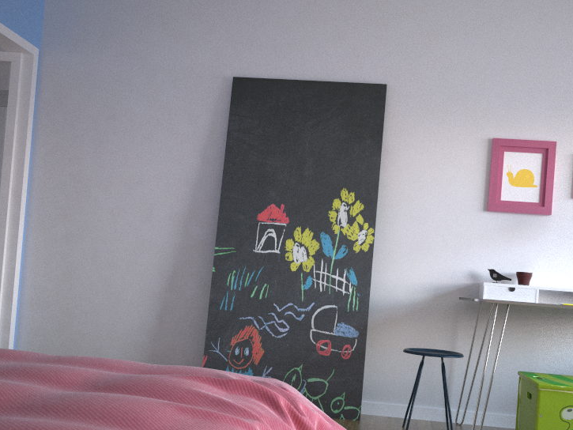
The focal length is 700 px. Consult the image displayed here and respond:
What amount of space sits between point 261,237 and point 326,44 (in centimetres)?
127

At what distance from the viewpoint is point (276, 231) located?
4225 mm

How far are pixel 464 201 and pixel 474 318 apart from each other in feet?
2.32

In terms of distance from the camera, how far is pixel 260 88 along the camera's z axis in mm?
4425

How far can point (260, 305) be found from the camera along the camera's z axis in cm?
415

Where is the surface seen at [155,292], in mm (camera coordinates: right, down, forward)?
(-824, 487, 4429)

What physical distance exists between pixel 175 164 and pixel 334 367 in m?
1.62

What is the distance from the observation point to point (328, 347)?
4.04m

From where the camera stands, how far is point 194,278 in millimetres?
4398

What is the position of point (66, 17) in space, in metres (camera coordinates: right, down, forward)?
(-1.41, -1.26, 4.71)

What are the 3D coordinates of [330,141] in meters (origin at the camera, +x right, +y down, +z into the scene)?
(0.27, -0.44, 4.29)

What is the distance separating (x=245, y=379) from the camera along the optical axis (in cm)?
215

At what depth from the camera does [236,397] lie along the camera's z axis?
6.09 ft

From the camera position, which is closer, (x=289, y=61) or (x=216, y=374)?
(x=216, y=374)

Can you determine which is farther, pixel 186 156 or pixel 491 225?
pixel 186 156

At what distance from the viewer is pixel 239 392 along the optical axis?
191 cm

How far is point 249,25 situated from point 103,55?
963 mm

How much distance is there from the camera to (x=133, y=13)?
465 cm

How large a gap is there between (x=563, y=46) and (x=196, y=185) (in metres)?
2.39

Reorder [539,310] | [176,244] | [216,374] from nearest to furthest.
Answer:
[216,374]
[539,310]
[176,244]

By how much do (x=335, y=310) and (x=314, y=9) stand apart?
1878mm

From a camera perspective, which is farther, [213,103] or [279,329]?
[213,103]

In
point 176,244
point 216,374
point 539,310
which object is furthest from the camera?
point 176,244
